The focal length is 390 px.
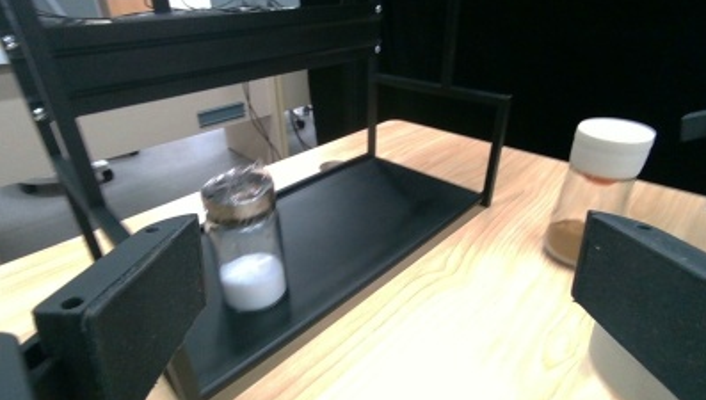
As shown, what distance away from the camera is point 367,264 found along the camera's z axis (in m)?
0.40

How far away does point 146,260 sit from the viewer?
69mm

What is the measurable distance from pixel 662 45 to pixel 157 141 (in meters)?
1.66

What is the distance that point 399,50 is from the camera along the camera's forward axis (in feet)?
3.84

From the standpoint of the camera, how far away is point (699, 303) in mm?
69

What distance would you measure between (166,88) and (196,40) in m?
0.05

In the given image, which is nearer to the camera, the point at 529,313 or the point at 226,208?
the point at 226,208

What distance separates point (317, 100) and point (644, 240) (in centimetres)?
160.8

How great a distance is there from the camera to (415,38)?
1.12 meters

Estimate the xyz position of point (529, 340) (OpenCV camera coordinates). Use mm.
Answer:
(148, 119, 326)

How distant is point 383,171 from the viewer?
587 mm

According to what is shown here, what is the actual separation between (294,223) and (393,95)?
794 millimetres

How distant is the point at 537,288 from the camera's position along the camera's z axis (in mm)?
378

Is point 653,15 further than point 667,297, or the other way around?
point 653,15

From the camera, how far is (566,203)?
1.261 feet

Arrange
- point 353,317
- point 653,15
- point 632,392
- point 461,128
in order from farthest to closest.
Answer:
point 461,128, point 653,15, point 353,317, point 632,392

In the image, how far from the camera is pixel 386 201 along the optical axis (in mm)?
507

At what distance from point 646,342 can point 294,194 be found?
468 mm

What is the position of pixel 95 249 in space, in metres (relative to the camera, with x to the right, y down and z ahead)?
(-0.253, 0.049, 0.372)

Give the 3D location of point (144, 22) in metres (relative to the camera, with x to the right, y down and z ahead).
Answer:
(-0.178, -0.153, 0.327)

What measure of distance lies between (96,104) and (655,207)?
641mm

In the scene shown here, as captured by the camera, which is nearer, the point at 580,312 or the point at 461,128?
the point at 580,312

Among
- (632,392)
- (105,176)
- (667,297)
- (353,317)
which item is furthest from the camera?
(105,176)
